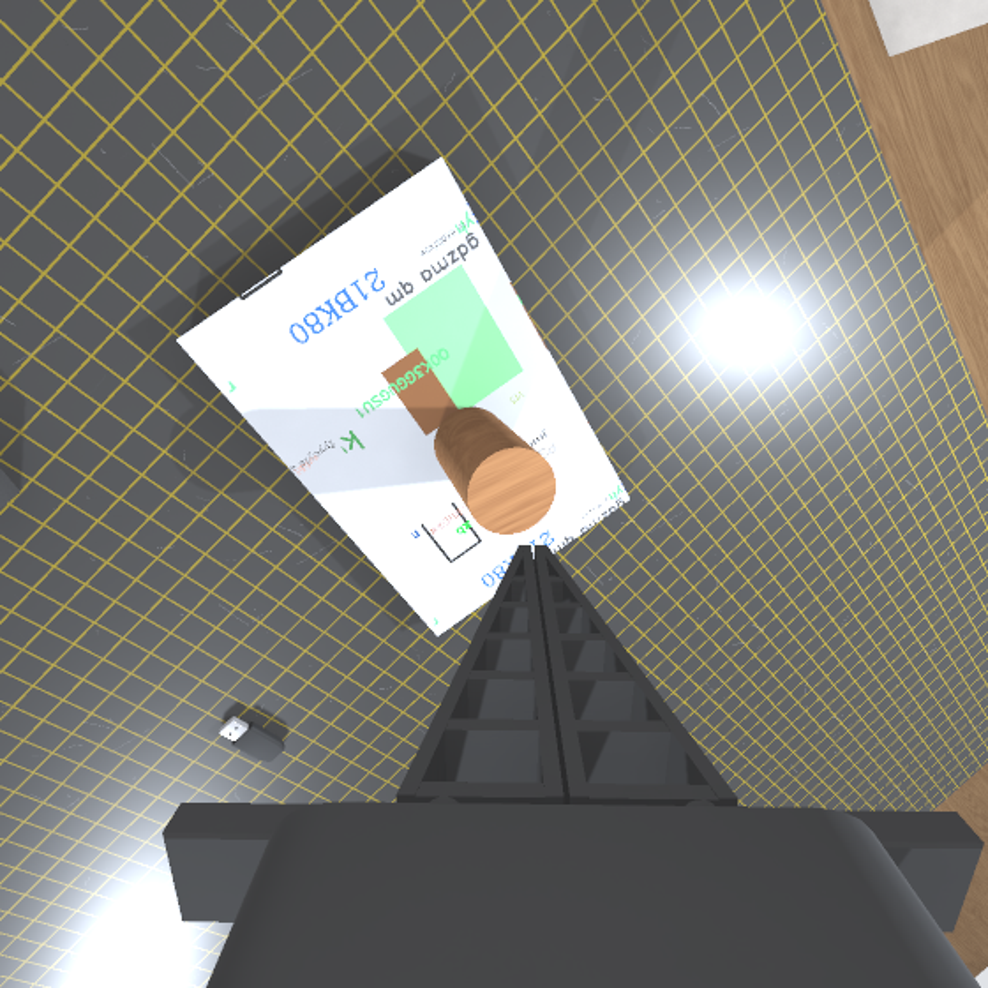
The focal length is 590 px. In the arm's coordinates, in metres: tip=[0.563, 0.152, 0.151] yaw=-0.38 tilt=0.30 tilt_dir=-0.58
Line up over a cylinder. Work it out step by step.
Cylinder: pixel (494, 471)
Where the gripper would land: (430, 426)
Gap right in the picture ~ 0.014 m
Gap up in the picture ~ -0.001 m
Picture right, in the arm's axes = (cos(yaw), sin(yaw)) = (cos(-0.38), sin(-0.38)) = (0.929, -0.371)
Picture up, in the arm's axes = (-sin(yaw), cos(yaw)) = (0.371, 0.929)
Move = gap right * picture right + gap up * picture up = 0.014 * (0.929, -0.371) + (-0.001) * (0.371, 0.929) = (0.013, -0.006) m
Goal = tip + move = (0.563, 0.152) + (0.013, -0.006) = (0.576, 0.146) m
Distance to move = sqrt(0.013**2 + (-0.006)**2) = 0.014 m
Lined up to begin with (within 0.02 m)? 0.014 < 0.02, so yes
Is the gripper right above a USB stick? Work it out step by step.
USB stick: pixel (253, 740)
Where the gripper would land: (430, 426)
Gap right in the picture ~ -0.119 m
Gap up in the picture ~ -0.200 m
Picture right, in the arm's axes = (cos(yaw), sin(yaw)) = (cos(-0.38), sin(-0.38)) = (0.929, -0.371)
Picture up, in the arm's axes = (-sin(yaw), cos(yaw)) = (0.371, 0.929)
Move = gap right * picture right + gap up * picture up = -0.119 * (0.929, -0.371) + (-0.200) * (0.371, 0.929) = (-0.185, -0.142) m
Goal = tip + move = (0.563, 0.152) + (-0.185, -0.142) = (0.378, 0.010) m
Distance to move = sqrt((-0.185)**2 + (-0.142)**2) = 0.233 m
Lined up (within 0.02 m)? 0.233 >= 0.02, so no
